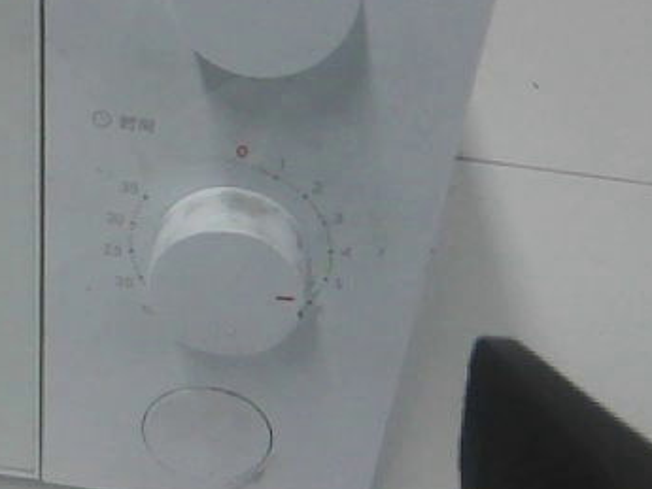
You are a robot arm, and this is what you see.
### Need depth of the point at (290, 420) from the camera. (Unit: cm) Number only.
26.1

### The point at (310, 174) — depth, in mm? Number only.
216

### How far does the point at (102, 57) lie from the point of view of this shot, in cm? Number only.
19.9

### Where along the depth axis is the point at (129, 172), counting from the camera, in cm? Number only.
21.6

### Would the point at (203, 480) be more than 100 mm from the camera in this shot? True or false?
True

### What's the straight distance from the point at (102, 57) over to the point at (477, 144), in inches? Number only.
13.1

